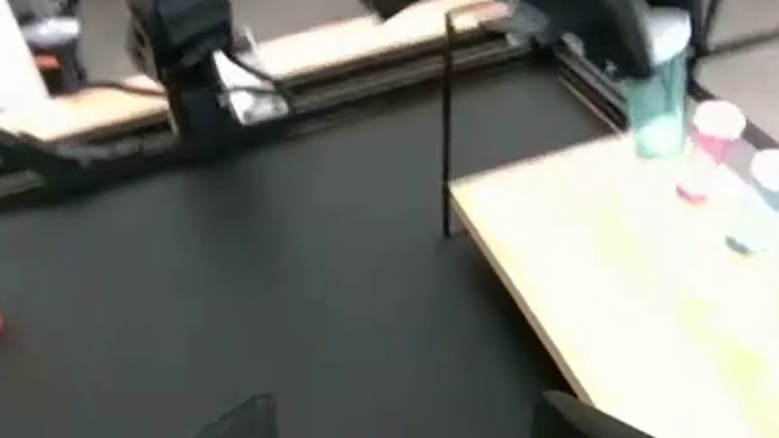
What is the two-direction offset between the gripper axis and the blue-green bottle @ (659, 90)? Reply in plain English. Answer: That's 0.123 m to the right and 0.049 m up.
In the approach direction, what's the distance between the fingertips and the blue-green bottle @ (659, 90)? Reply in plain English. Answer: Around 0.185 m forward.
